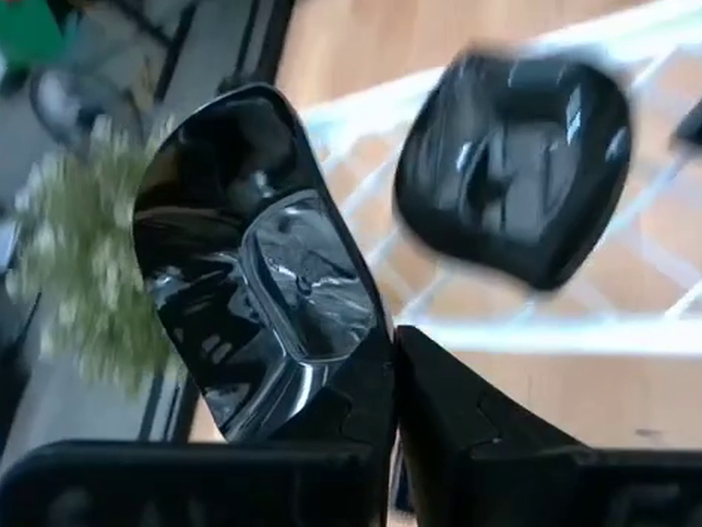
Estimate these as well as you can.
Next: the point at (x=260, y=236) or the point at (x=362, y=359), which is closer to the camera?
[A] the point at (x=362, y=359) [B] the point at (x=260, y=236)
[A] the point at (x=362, y=359)
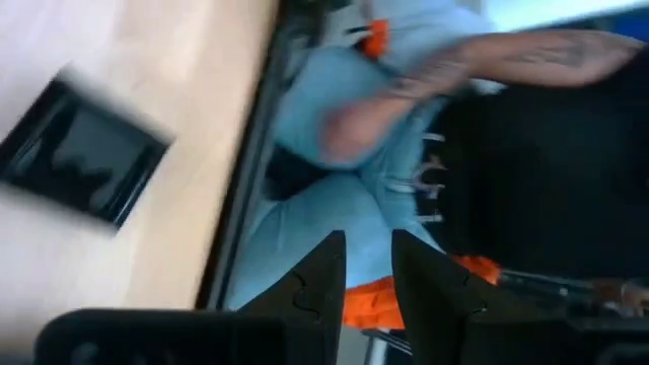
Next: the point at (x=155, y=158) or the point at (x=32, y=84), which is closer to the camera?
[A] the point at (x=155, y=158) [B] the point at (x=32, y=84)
[B] the point at (x=32, y=84)
